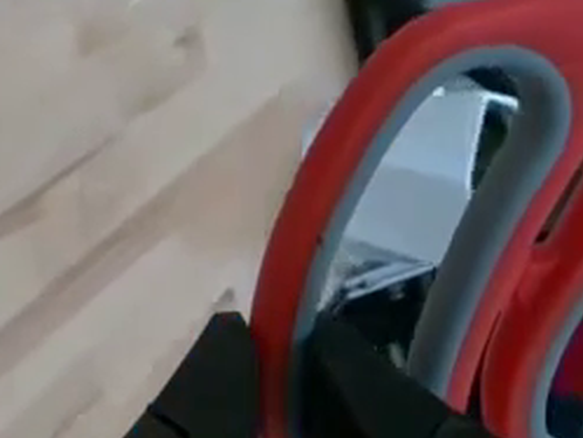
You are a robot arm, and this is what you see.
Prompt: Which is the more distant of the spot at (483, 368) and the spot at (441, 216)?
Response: spot at (441, 216)

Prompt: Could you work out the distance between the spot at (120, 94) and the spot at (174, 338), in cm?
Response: 15.6

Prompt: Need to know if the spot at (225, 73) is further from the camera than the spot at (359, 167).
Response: yes

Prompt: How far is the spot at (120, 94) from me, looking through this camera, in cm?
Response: 42.2

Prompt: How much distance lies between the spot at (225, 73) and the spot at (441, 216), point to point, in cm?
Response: 17.6

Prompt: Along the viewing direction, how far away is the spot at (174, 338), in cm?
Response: 47.3

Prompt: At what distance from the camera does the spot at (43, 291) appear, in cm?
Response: 37.8

